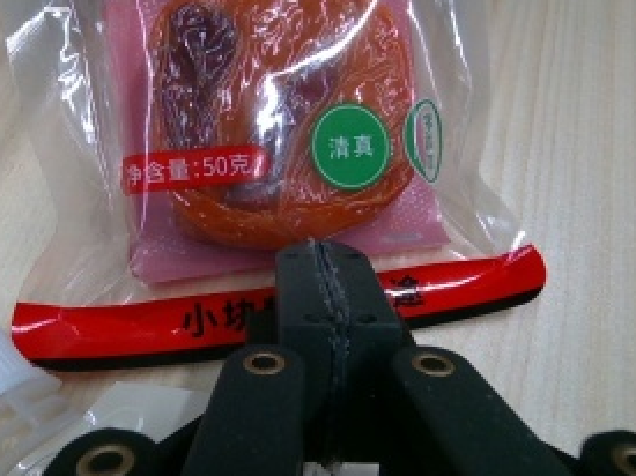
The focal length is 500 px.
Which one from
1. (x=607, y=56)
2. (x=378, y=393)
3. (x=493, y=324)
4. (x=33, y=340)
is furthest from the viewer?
(x=607, y=56)

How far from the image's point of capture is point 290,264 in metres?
0.086

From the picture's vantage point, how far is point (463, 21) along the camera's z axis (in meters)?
0.163

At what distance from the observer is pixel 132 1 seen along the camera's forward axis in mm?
107

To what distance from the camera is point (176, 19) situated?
0.336 feet

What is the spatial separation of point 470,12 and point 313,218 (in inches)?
4.12

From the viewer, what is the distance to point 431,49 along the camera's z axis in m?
0.155

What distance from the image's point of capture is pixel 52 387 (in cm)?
8.6

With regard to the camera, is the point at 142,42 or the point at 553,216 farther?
the point at 553,216

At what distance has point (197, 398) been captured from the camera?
0.085 metres

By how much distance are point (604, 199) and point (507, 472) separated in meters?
0.113

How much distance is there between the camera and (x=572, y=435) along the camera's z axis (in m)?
0.112

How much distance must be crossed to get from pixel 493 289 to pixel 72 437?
9.2cm

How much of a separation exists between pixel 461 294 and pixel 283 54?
0.064 meters

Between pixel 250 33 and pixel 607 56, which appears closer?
pixel 250 33

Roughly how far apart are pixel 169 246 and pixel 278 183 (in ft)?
0.086

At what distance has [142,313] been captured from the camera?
0.330 ft

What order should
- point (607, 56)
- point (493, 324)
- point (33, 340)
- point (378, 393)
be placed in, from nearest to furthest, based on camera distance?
1. point (378, 393)
2. point (33, 340)
3. point (493, 324)
4. point (607, 56)

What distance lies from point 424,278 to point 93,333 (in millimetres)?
71

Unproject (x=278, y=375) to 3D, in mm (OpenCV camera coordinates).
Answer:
(-5, 17, 62)

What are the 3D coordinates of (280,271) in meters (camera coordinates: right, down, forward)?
(-0.006, 0.006, 0.084)

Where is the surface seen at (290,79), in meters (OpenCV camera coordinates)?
(-0.006, -0.032, 0.103)
